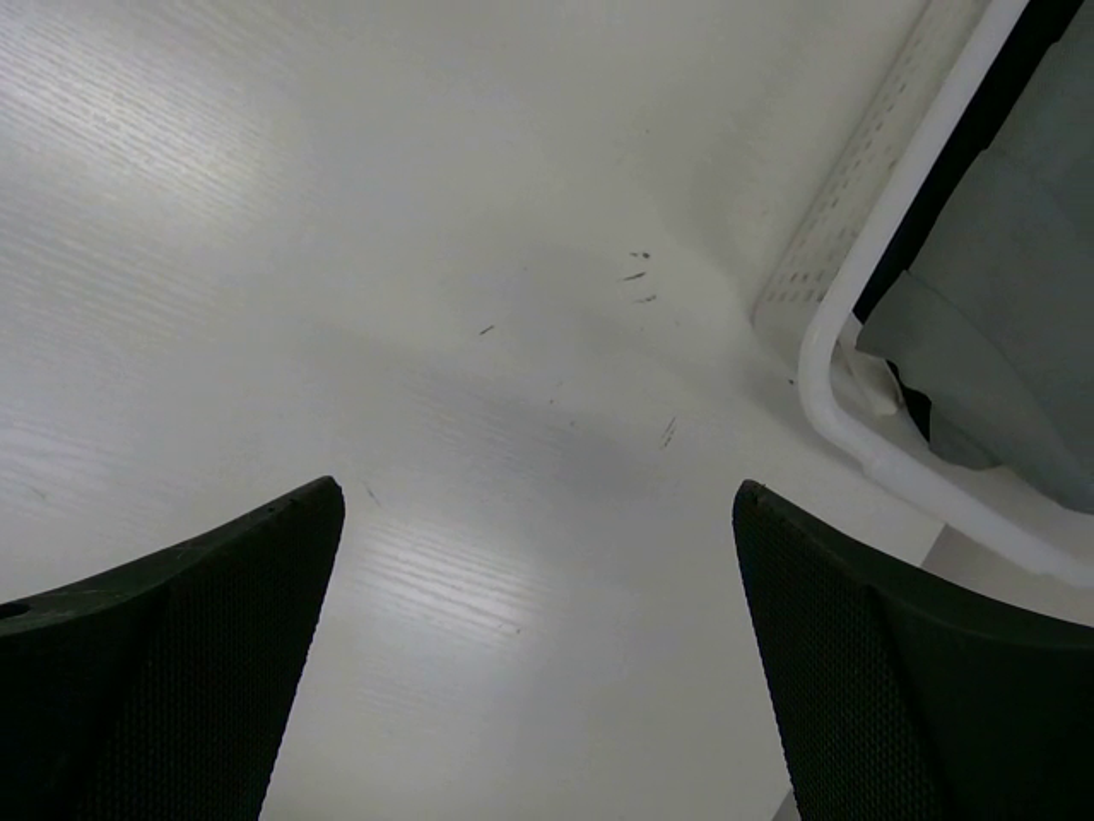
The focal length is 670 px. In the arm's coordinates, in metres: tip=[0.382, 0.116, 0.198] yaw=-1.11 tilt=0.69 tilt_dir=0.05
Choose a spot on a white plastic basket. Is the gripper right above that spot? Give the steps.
White plastic basket: pixel (783, 317)
Where the gripper would land: (431, 354)
Gap right in the image ≈ 0.161 m
Gap up in the image ≈ 0.017 m
Image right, in the arm's axes = (cos(yaw), sin(yaw)) = (cos(-1.11), sin(-1.11)) = (0.445, -0.896)
Image up, in the arm's axes = (-sin(yaw), cos(yaw)) = (0.896, 0.445)
Move = gap right × image right + gap up × image up = 0.161 × (0.445, -0.896) + 0.017 × (0.896, 0.445) = (0.087, -0.137) m
New position = tip + move = (0.382, 0.116) + (0.087, -0.137) = (0.469, -0.021) m
Length of the move = √(0.087² + (-0.137)²) = 0.162 m
Lined up (within 0.02 m)? 0.162 ≥ 0.02, so no
